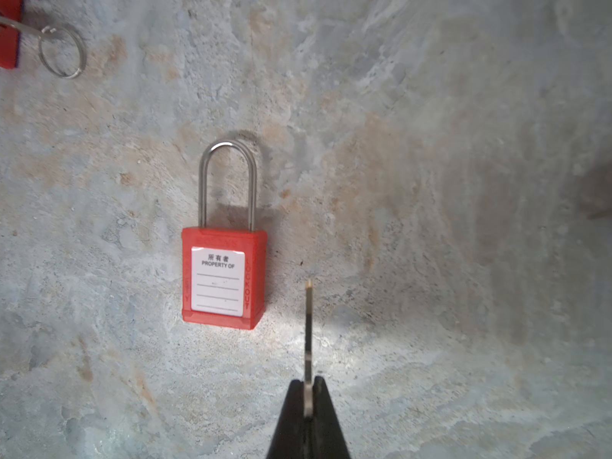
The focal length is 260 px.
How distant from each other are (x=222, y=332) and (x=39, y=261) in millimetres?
126

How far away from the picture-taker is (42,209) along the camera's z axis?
155 millimetres

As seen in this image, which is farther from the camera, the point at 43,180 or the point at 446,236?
the point at 43,180

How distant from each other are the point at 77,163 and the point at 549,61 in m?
0.24

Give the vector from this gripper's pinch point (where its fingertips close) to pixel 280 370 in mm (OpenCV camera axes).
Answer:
(-12, 20, 54)

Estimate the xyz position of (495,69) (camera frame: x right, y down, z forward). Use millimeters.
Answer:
(85, -66, 122)

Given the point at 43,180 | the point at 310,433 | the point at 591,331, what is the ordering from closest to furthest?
the point at 310,433, the point at 591,331, the point at 43,180

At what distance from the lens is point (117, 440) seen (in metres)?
0.16

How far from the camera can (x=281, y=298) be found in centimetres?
14.1

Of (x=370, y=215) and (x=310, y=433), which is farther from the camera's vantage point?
(x=370, y=215)

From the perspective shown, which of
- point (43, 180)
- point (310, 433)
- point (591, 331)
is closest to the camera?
point (310, 433)

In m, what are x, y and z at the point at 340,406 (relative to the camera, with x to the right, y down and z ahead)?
(0.020, 0.095, 0.142)

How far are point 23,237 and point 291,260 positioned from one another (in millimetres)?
171

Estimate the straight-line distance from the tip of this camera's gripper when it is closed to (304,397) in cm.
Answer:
1.4

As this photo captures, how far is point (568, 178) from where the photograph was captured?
12.1cm

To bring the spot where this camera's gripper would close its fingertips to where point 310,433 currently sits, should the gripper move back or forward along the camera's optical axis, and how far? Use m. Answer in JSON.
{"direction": "back", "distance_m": 0.025}

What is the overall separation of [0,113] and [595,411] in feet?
1.18

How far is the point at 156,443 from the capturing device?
0.16 meters

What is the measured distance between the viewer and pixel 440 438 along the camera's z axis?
0.448 ft

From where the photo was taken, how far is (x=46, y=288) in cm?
16.0

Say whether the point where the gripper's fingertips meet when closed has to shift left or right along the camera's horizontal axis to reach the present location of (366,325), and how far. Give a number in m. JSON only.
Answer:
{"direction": "right", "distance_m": 0.035}

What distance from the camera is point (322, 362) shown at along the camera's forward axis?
0.14 m

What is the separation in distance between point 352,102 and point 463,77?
0.05 m

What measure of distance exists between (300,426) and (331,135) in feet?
0.38

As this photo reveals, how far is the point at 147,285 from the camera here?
151 mm

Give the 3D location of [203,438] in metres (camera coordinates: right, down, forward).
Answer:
(-0.065, 0.124, 0.155)
